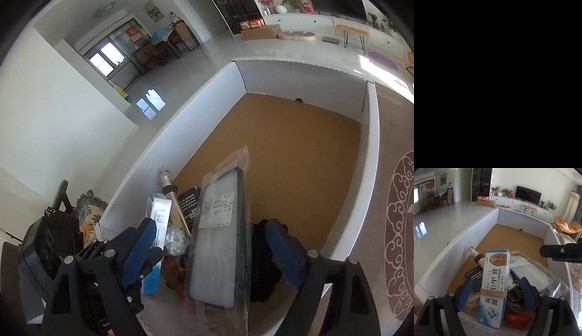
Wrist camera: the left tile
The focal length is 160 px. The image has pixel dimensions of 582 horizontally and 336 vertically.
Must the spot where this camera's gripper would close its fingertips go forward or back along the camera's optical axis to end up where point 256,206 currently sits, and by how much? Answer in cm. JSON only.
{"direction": "forward", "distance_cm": 11.9}

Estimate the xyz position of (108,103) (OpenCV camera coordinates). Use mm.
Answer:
(-1124, -824, 1367)

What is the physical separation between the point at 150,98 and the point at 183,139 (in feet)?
8.56

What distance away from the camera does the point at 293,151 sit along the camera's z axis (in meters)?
0.26

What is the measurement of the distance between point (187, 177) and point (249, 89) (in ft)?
0.94

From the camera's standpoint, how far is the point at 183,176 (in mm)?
335

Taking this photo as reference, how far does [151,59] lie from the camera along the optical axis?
335.5 centimetres

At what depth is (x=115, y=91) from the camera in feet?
7.51

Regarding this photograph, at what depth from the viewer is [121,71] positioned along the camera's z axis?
137.84 inches

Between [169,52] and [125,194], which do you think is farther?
[169,52]

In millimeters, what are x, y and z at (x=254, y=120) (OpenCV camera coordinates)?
(101, -128, 332)

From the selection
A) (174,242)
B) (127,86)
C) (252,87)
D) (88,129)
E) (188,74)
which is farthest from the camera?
(127,86)

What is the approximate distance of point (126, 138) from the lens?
5.850 feet

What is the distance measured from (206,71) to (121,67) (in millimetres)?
3518

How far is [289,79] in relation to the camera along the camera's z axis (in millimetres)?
268

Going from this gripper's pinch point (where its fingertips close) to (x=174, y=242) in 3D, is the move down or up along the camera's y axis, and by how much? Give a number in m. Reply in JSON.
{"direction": "down", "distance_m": 0.044}

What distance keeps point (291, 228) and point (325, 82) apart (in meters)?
0.28

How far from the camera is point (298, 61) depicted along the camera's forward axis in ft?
0.71

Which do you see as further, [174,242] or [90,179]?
[90,179]

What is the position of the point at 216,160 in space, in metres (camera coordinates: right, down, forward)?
(0.014, -0.035, 0.323)

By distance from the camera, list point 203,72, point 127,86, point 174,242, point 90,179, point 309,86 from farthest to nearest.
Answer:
point 127,86
point 203,72
point 90,179
point 309,86
point 174,242

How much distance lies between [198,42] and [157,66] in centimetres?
134.5

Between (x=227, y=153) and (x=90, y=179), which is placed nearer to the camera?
(x=227, y=153)

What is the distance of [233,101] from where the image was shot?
14.10 inches

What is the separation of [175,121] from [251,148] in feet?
0.51

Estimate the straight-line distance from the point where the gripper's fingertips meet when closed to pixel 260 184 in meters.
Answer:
0.16

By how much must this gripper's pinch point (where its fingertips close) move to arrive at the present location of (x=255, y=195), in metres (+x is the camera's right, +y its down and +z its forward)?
(0.076, -0.007, 0.128)
